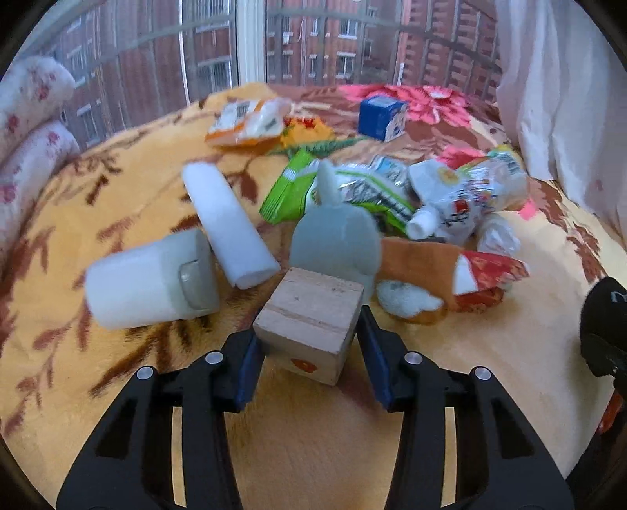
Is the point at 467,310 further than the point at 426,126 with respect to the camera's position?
No

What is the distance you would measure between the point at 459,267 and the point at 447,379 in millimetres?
79

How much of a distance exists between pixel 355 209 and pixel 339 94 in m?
0.46

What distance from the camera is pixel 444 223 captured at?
159 mm

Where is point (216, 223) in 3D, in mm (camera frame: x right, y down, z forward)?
(-64, -20, 147)

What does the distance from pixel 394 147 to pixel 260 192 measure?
0.651ft

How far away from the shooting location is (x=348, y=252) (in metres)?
0.11

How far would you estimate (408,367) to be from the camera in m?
0.07

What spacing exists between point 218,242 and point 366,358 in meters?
0.11

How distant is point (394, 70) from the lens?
0.52 metres

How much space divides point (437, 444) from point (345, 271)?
0.269ft

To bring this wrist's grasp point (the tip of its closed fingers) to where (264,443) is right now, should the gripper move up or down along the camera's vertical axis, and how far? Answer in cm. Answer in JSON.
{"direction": "down", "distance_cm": 4.7}

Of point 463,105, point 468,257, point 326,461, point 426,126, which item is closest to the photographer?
point 326,461

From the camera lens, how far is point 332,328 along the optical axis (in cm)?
8.5

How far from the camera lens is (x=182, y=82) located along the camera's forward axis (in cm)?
42.3

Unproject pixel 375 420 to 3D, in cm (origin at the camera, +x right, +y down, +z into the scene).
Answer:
(2.7, 7.4, 8.7)

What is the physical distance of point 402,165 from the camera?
167mm

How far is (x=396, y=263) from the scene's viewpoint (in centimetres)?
11.6

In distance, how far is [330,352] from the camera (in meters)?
0.08

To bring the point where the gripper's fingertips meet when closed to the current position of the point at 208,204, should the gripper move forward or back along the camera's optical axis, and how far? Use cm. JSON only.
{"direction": "forward", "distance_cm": 2.5}

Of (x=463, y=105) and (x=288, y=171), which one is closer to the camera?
(x=288, y=171)

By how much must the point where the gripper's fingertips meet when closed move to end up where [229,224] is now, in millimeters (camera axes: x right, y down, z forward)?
(-55, -54, 18)

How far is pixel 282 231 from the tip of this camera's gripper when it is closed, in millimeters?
76

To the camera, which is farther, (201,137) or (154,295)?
(201,137)

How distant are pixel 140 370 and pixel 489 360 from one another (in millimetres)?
172

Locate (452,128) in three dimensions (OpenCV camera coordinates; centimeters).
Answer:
(27.9, -25.9, 38.5)

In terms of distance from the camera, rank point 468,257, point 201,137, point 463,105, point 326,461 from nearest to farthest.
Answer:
point 326,461 < point 468,257 < point 201,137 < point 463,105
